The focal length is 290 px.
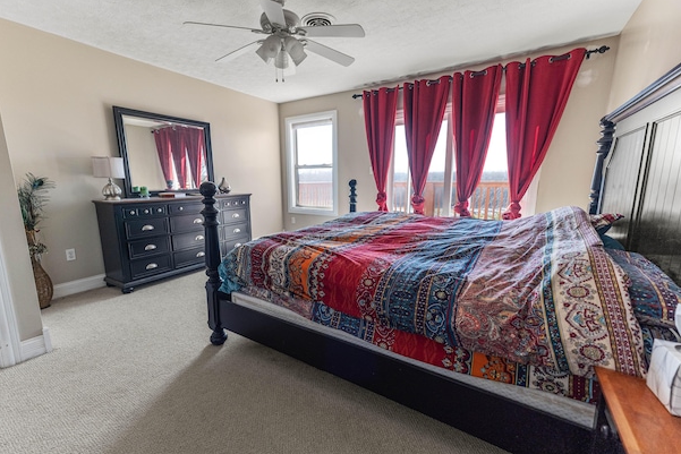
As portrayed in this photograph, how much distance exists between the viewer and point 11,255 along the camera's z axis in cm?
179

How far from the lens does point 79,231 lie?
117 inches

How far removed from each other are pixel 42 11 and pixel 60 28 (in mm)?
298

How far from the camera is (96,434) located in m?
1.36

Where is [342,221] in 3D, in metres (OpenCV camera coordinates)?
(0.02, -0.05, 2.71)

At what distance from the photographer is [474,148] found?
3.55 m

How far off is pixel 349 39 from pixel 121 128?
104 inches

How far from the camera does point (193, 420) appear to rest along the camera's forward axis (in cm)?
144

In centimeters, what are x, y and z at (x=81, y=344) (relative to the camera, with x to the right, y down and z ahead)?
(-190, 86, 207)

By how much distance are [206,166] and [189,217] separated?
3.03ft

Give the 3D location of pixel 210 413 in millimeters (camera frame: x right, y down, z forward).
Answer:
(-674, 964, 1482)

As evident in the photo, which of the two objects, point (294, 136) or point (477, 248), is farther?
point (294, 136)

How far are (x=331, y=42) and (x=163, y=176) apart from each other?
101 inches

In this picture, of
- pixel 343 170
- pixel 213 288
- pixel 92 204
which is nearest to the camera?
pixel 213 288

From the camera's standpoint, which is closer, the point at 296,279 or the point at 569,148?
the point at 296,279

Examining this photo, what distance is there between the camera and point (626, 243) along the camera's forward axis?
179cm

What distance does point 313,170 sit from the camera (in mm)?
5106

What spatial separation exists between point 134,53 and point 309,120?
98.3 inches

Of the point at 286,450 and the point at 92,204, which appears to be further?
the point at 92,204

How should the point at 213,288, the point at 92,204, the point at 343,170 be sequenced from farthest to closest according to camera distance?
the point at 343,170 → the point at 92,204 → the point at 213,288

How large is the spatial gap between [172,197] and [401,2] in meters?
3.09

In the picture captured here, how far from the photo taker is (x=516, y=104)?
129 inches

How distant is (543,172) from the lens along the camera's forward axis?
131 inches
